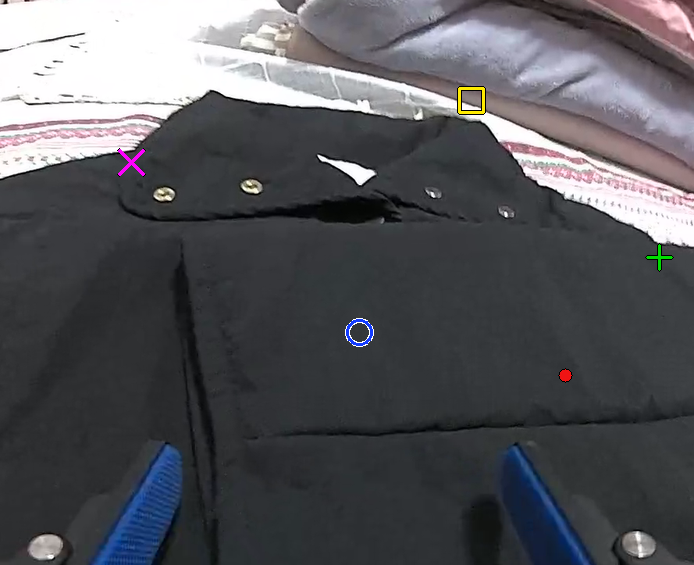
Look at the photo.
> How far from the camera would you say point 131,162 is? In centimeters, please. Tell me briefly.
Estimated at 25.2 centimeters.
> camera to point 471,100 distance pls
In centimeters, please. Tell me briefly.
About 47.7 centimeters.
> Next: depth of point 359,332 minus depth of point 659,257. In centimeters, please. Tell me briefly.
Looks like -8.4 centimeters.
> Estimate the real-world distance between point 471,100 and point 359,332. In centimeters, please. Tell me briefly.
~39.8 centimeters
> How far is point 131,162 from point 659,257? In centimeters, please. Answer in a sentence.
It's about 31.9 centimeters.
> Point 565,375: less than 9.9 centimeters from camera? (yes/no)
no
